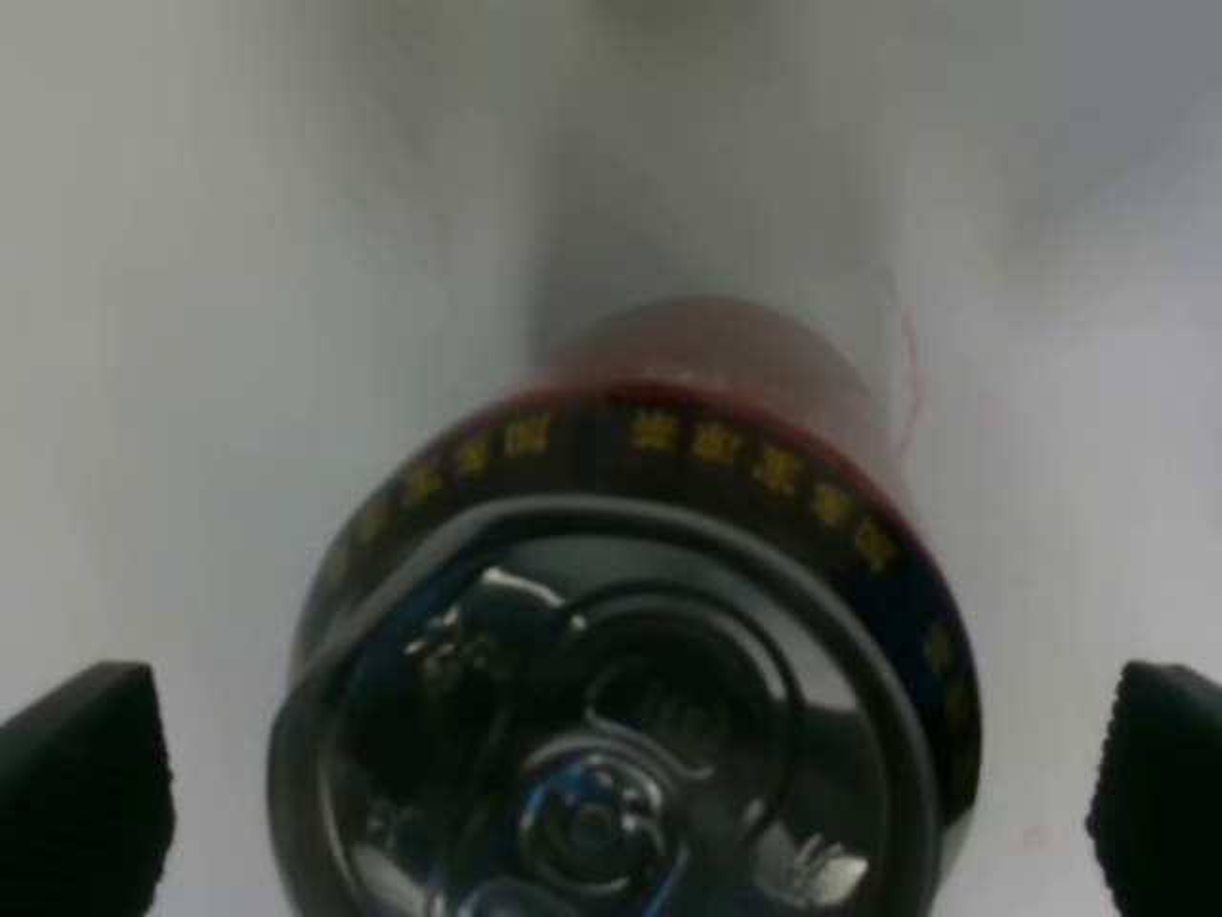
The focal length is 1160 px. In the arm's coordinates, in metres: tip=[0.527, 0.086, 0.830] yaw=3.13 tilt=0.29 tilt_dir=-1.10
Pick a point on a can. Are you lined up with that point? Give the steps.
Can: pixel (631, 633)
Going straight down, the gripper lands at: (639, 749)
Offset right in the image: about 0.002 m
Offset up in the image: about 0.020 m
Image right, in the arm's axes = (cos(yaw), sin(yaw)) = (cos(3.13), sin(3.13)) = (-1.000, 0.012)
Image up, in the arm's axes = (-sin(yaw), cos(yaw)) = (-0.012, -1.000)
Move = offset right * image right + offset up * image up = 0.002 * (-1.000, 0.012) + 0.020 * (-0.012, -1.000) = (-0.002, -0.020) m
Target = tip + move = (0.527, 0.086) + (-0.002, -0.020) = (0.525, 0.066) m
Length of the move = sqrt((-0.002)^2 + (-0.020)^2) = 0.02010 m
Lined up (within 0.02 m)? 0.02010 >= 0.02, so no
